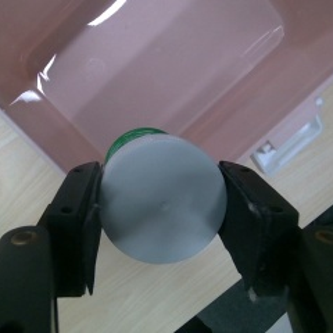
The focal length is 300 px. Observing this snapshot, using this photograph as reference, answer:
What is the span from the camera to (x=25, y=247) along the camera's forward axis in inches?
2.45

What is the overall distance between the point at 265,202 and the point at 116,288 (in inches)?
10.51

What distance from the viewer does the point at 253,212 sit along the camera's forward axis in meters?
0.079

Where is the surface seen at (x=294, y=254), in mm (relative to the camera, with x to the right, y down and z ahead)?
(31, 21, 77)

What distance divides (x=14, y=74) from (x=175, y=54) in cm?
13.9

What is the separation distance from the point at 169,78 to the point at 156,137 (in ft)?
0.650

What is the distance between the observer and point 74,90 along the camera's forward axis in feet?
0.853

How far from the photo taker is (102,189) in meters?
0.090

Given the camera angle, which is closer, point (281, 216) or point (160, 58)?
point (281, 216)

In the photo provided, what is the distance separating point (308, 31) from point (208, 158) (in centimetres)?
22.1

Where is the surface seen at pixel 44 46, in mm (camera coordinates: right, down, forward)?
(-104, -103, 248)

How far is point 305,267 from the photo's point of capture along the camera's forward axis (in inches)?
2.65

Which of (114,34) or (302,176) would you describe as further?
(302,176)

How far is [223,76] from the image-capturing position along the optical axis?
28.4 centimetres

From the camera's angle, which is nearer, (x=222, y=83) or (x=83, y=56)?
(x=83, y=56)

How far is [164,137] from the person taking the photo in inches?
3.56

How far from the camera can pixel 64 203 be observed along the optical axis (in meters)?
0.075

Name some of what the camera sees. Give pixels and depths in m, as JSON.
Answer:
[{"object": "pink box", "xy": [9, 110], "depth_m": 0.147}, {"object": "can", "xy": [160, 207], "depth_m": 0.092}]
